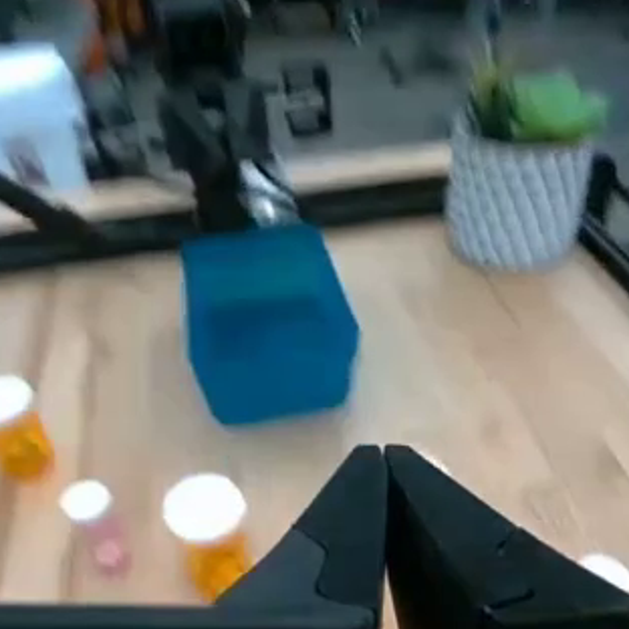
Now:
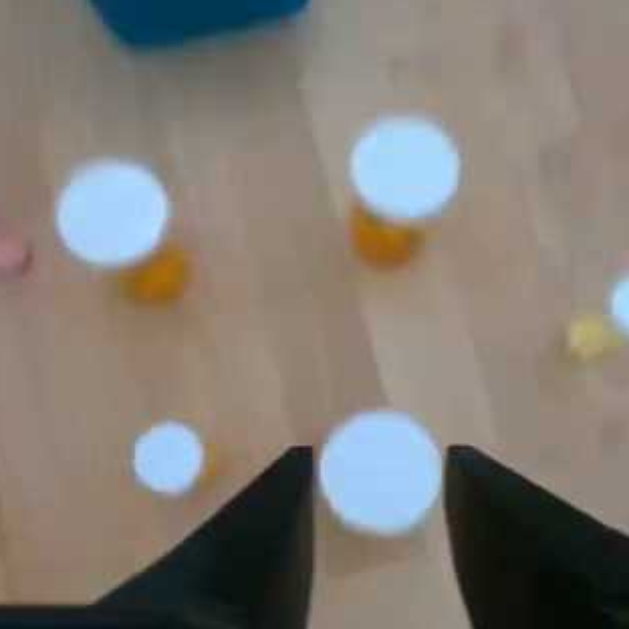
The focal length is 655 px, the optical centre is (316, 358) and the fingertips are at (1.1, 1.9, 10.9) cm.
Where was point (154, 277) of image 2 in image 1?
[221, 570]
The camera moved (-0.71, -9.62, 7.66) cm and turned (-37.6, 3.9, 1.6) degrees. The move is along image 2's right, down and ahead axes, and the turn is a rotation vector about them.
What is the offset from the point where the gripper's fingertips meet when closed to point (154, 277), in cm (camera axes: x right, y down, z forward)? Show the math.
In image 1: (221, 570)
Lens distortion: small
Without the rotation = (221, 570) rotated by (37.6, -3.9, -1.6) degrees = (172, 127)
Disparity in y = 127 - 277 = -150 px
Pixels from centre = 127 - 358 = -231 px
Depth = (focal length * move down - pixels from centre * move ahead) / disparity = (655 * (-9.62) - (-231) * 7.66) / (-150) = (-6301.1 - (-1769.46)) / (-150) = -4531.64 / (-150) = 30.2 cm
Right of the camera = (x - centre x) * depth / focal length = (154 - 316) * 30.2 / 655 = -7.5 cm
Down from the camera = (y - centre y) * depth / focal length = (277 - 358) * 30.2 / 655 = -3.7 cm
Offset = (right, down, depth) - fingertips = (-7.5, -3.7, 30.2) - (1.1, 1.9, 10.9) = (-8.6, -5.6, 19.3) cm
If I closed now, would that point be between the fingertips? no
